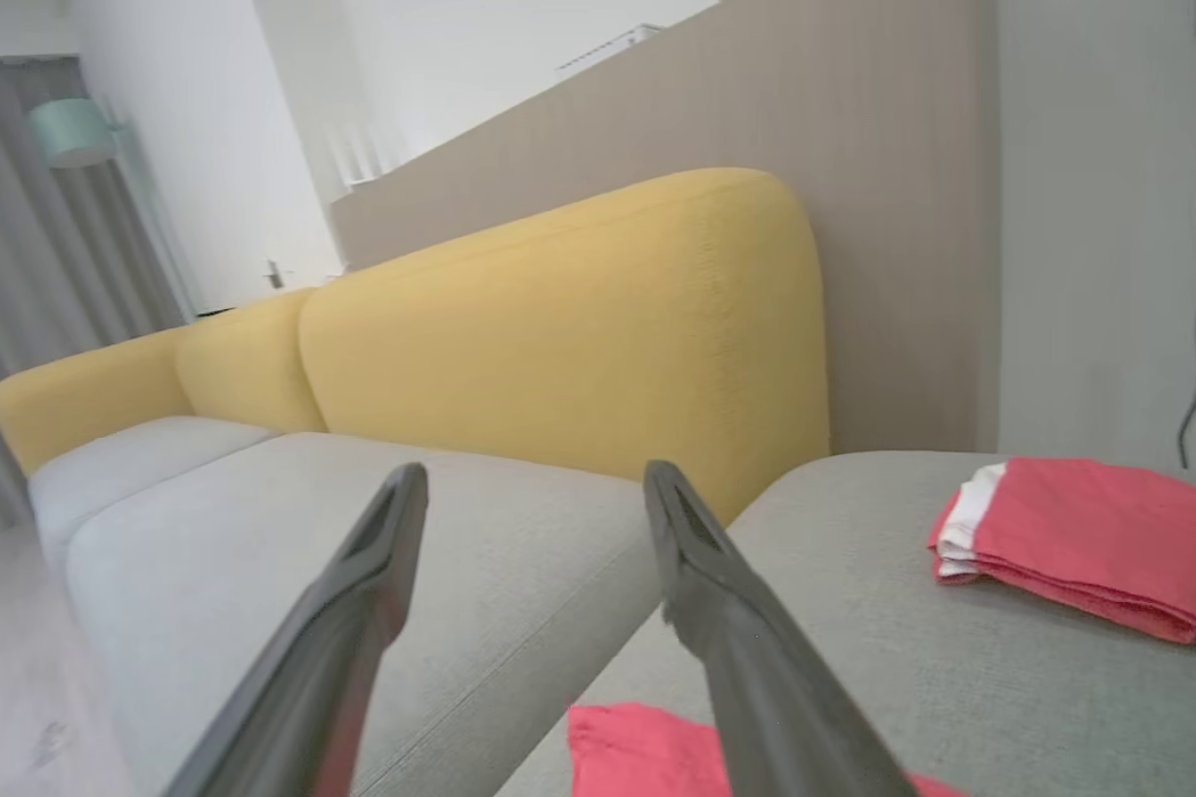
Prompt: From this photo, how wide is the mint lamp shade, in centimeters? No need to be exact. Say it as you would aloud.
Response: Twenty-eight centimetres

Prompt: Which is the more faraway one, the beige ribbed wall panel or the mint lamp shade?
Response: The mint lamp shade

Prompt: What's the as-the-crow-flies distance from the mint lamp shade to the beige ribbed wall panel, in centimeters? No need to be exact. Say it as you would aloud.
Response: Two hundred eighty-three centimetres

